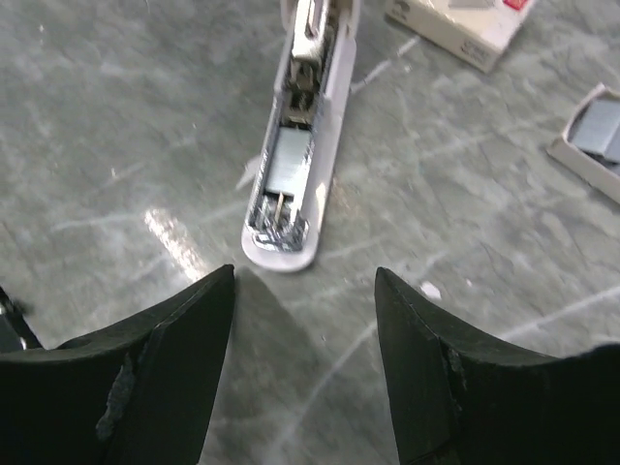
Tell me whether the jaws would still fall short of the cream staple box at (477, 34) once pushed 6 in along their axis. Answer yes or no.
No.

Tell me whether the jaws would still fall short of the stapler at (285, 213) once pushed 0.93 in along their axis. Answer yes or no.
No.

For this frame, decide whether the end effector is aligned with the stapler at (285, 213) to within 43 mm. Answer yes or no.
Yes.

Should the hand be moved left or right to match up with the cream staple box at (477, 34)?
Right.

